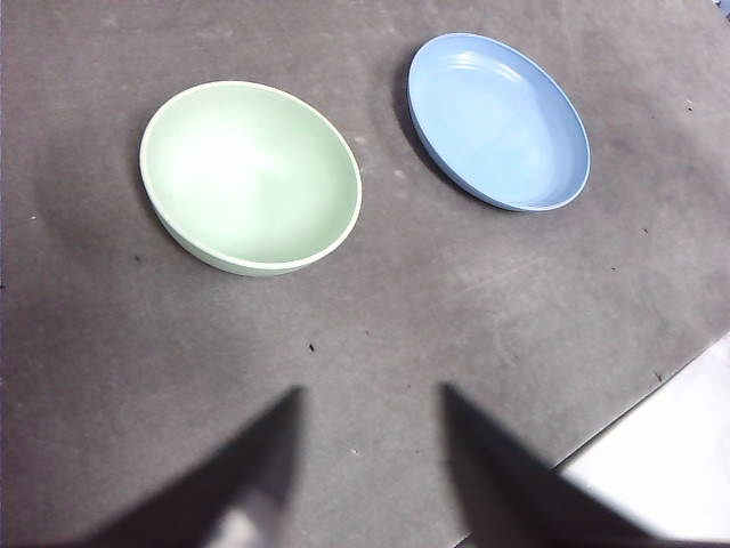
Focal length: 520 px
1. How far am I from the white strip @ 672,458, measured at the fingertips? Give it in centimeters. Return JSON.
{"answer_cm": 41.6}
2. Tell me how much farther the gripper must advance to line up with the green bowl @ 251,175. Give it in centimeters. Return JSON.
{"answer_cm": 27.1}
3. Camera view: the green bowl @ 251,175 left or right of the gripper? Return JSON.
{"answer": "left"}
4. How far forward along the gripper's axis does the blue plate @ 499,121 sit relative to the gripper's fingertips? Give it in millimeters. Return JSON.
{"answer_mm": 431}
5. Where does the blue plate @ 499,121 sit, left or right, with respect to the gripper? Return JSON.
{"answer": "right"}
